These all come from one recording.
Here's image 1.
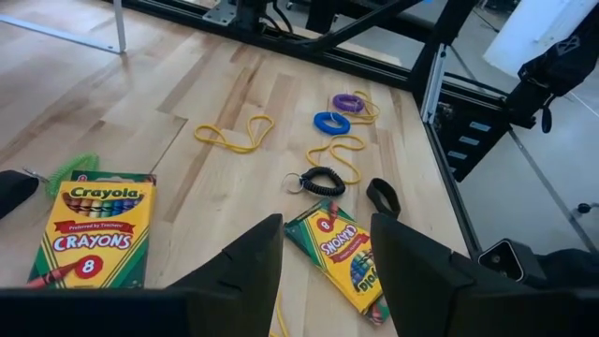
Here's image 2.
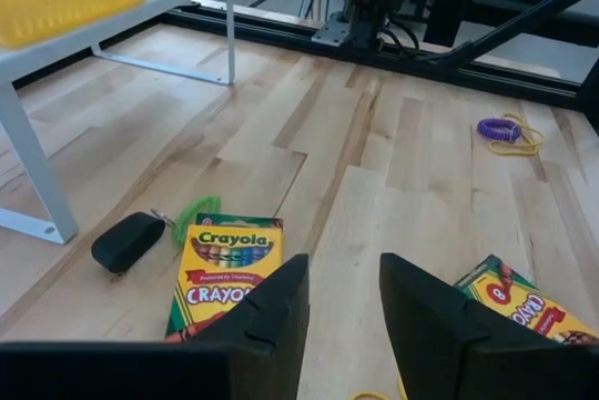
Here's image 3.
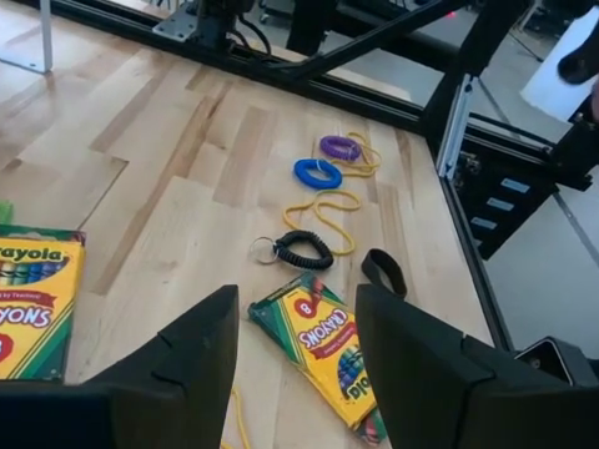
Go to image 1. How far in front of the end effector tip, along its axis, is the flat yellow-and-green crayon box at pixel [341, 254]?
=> 14.5 cm.
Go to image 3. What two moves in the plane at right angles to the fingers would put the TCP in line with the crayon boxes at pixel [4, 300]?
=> Left: 16.8 cm, then down: 6.8 cm.
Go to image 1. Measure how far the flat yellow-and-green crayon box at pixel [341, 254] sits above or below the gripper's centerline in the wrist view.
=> Down: 11.6 cm.
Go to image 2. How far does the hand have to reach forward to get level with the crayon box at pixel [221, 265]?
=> 12.7 cm.
